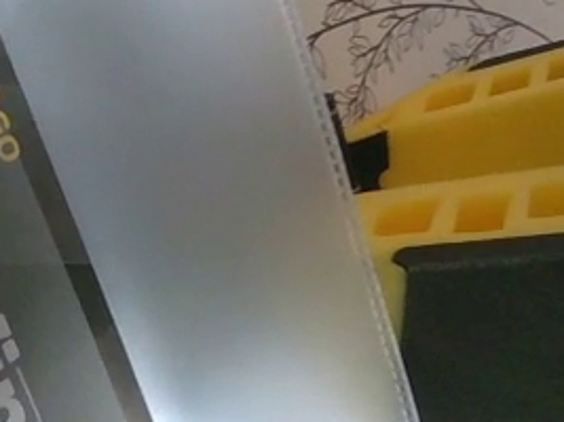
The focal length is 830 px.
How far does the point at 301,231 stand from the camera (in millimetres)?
127

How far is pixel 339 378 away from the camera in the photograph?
0.131m

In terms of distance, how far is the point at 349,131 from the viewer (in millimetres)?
173

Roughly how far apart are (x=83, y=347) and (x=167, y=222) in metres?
0.024

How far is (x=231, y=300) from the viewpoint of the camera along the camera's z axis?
13.3 centimetres

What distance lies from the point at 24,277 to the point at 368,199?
0.060 m

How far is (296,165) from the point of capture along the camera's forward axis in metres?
0.126

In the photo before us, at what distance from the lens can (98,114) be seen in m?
0.128

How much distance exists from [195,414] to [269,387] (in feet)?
0.051

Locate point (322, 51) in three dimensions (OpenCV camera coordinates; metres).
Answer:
(0.008, -0.034, 0.177)

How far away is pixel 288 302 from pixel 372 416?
2.2 centimetres

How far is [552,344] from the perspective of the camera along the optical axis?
117 millimetres

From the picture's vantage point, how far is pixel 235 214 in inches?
5.08

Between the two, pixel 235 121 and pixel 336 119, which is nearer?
pixel 235 121

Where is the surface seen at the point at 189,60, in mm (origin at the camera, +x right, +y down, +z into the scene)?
(-15, -24, 127)

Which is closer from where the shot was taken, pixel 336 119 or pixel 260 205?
pixel 260 205

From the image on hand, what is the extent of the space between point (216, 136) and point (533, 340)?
0.054 meters

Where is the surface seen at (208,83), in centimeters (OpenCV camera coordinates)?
(-1.2, -2.0, 12.7)

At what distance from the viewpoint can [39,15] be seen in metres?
0.125

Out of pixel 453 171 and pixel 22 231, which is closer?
pixel 22 231

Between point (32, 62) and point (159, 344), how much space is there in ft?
0.167
